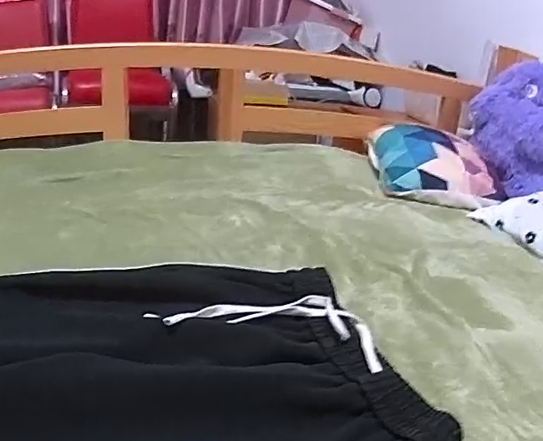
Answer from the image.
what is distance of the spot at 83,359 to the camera 0.403 m
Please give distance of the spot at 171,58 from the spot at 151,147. 0.215 m
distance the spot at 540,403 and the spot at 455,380 0.116 m
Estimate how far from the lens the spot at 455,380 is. 0.535 m
